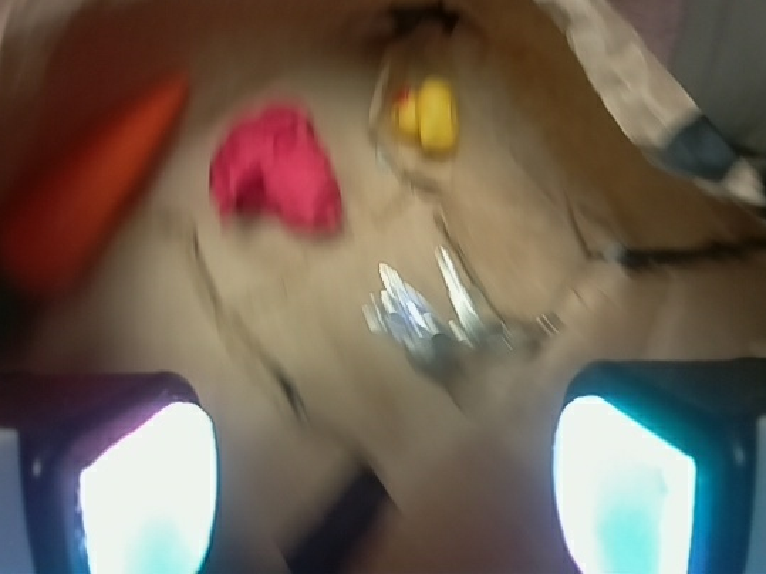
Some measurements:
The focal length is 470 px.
Prompt: What is the longest measurement of the orange carrot @ (80, 198) in mm? A rough figure will do. Answer in JSON.
Response: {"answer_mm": 103}

Prompt: How far away from the viewer does the yellow duck @ (424, 115) sit in mm? A rough figure will do. Answer in JSON.
Response: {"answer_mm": 209}

Prompt: What's the length of the vector from the silver keys @ (428, 309) to the orange carrot @ (80, 198) in mm? A rough figure will do. Answer in JSON.
Response: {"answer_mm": 152}

Prompt: If I'm looking through this camera, how far away is the orange carrot @ (80, 198) in mm? A rough figure will do. Answer in JSON.
Response: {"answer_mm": 175}

Prompt: Depth-wise, which is further back, the red crumpled scrap @ (276, 169) or the silver keys @ (428, 309)? Answer in JSON.
Response: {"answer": "silver keys"}

Prompt: Grasp planning: width of the orange carrot @ (80, 198) in mm? A rough figure will do. Answer in JSON.
Response: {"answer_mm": 31}

